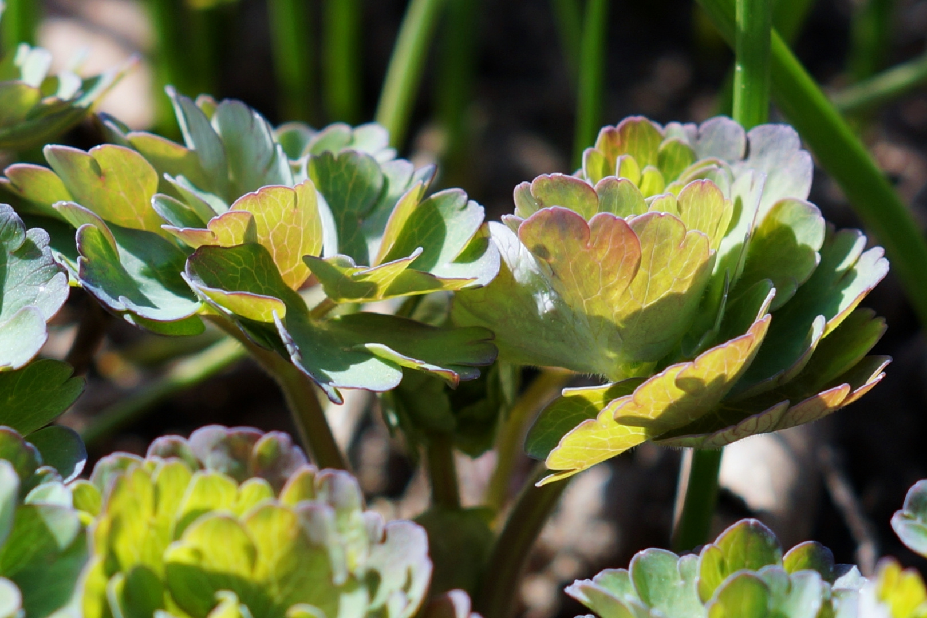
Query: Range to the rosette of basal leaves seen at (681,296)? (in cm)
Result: ~14.2 cm.
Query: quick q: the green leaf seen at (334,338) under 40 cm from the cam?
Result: Yes.
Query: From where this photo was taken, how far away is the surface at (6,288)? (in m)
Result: ~0.145 m.
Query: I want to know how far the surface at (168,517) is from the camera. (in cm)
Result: ~13.0 cm.
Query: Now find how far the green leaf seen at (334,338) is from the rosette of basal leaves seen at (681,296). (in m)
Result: ~0.039 m.
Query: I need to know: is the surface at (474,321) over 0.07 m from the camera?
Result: Yes.
